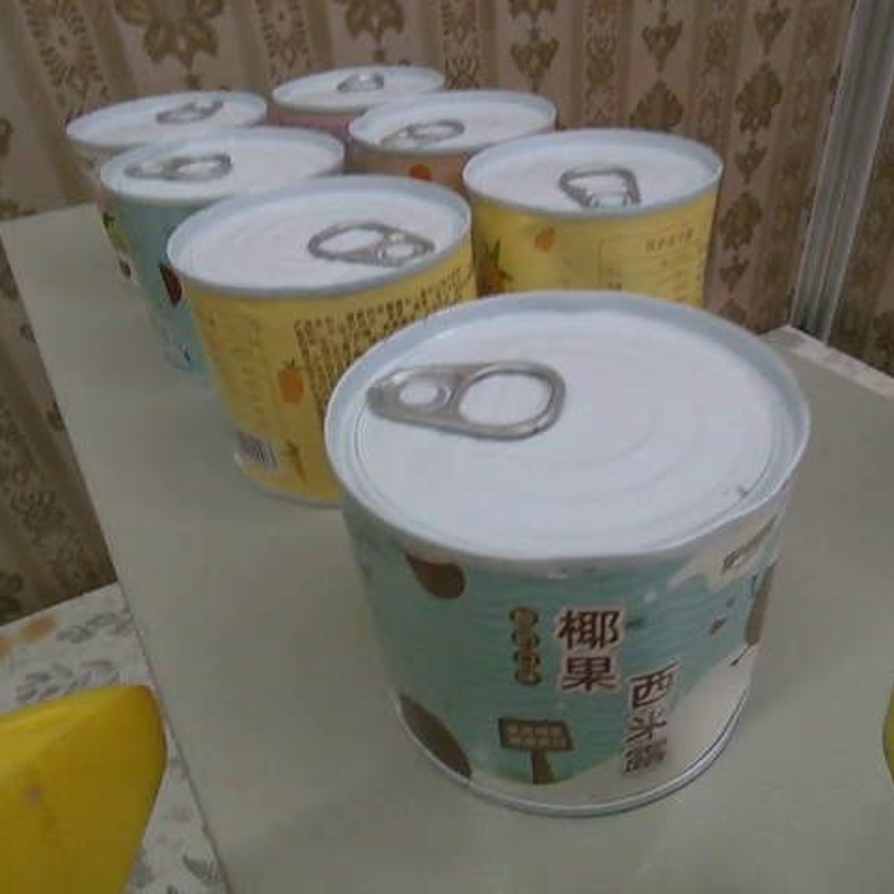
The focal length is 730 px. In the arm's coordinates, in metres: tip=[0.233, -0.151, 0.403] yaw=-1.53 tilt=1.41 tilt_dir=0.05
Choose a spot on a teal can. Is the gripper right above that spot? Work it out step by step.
Teal can: pixel (568, 559)
Spot straight below the gripper: (531, 864)
Offset right in the picture ≈ 0.006 m
Offset up in the picture ≈ 0.008 m
Picture right, in the arm's axes = (cos(yaw), sin(yaw)) = (cos(-1.53), sin(-1.53)) = (0.041, -0.999)
Picture up, in the arm's axes = (-sin(yaw), cos(yaw)) = (0.999, 0.041)
Move = offset right × picture right + offset up × picture up = 0.006 × (0.041, -0.999) + 0.008 × (0.999, 0.041) = (0.008, -0.006) m
New position = tip + move = (0.233, -0.151) + (0.008, -0.006) = (0.241, -0.157) m
Distance to move = √(0.008² + (-0.006)²) = 0.010 m
Lined up (within 0.02 m)? 0.010 < 0.02, so yes
